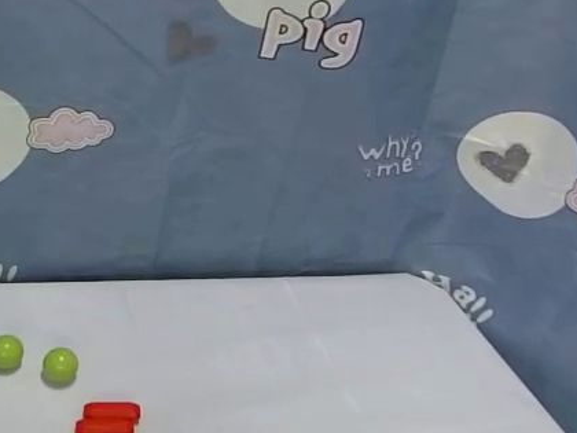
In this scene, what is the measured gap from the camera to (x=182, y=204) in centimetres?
79.1

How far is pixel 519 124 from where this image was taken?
0.785 meters

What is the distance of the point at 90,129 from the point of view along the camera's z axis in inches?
26.90

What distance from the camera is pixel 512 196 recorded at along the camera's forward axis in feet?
2.692

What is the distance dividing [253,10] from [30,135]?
27.0cm

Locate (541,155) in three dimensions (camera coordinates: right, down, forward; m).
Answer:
(0.252, -0.076, 0.783)

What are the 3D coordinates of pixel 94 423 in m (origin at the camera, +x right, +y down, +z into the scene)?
(-0.175, 0.208, 0.617)

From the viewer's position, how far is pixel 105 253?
79.0 centimetres

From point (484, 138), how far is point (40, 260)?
0.523m

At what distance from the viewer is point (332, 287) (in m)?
0.872

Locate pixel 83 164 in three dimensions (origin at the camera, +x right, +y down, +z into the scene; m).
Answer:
(-0.220, -0.059, 0.705)

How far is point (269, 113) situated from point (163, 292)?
0.270 meters

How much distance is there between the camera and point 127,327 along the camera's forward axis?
0.736 metres

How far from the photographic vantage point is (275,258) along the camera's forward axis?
2.901 ft

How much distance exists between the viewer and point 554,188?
0.781 metres
